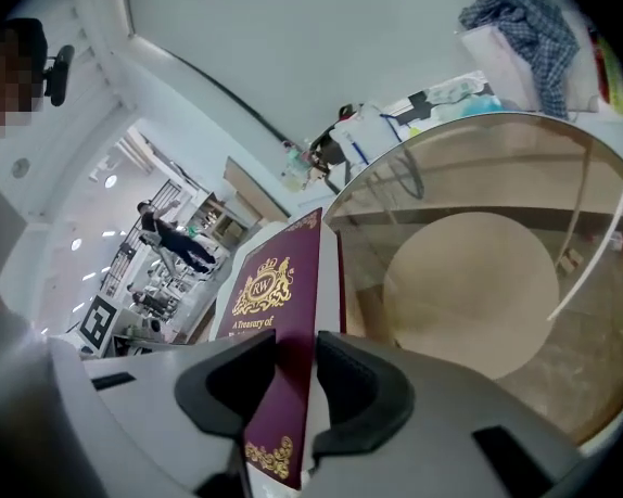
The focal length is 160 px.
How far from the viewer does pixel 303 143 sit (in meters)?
1.033

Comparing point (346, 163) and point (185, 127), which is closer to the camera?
point (346, 163)

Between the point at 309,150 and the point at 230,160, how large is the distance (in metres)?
0.866

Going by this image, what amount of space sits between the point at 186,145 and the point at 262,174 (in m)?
1.364

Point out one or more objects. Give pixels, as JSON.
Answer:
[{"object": "table", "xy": [475, 294]}, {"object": "book", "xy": [274, 294]}]

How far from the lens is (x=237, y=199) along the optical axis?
2141 mm

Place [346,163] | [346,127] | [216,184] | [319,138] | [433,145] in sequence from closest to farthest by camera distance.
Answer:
[433,145], [346,127], [346,163], [319,138], [216,184]

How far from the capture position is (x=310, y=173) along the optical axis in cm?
97.2

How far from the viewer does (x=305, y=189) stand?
1.065 meters

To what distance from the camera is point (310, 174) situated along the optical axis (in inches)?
38.44

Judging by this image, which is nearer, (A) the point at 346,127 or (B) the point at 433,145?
(B) the point at 433,145

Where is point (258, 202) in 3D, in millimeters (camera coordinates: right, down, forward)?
(-583, -526, 1742)

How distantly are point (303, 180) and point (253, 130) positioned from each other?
0.538 meters

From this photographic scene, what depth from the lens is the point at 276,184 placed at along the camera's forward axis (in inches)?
48.74

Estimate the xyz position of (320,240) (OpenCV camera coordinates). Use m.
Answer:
(0.008, -0.007, 0.140)

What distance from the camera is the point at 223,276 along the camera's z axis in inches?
78.87

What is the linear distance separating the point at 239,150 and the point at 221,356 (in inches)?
53.62

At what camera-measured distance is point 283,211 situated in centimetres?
158.2
